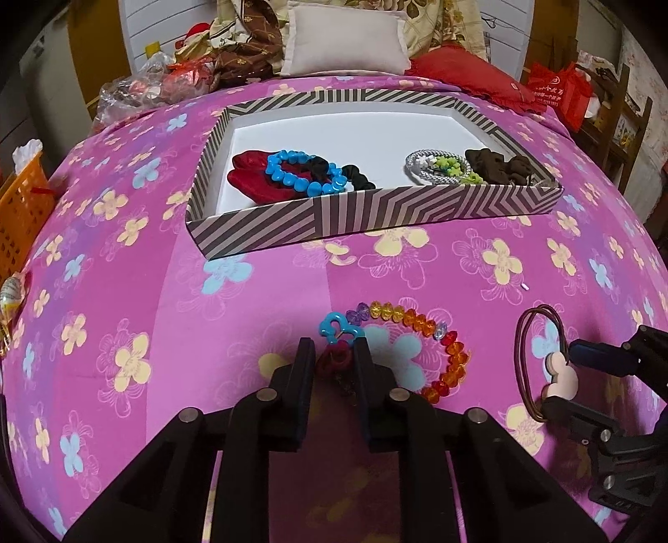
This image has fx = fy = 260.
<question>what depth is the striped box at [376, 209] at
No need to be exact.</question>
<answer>6 in</answer>
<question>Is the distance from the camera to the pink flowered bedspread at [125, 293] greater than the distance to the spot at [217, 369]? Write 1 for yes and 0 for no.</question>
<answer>1</answer>
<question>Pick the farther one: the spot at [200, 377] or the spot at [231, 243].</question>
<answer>The spot at [231, 243]</answer>
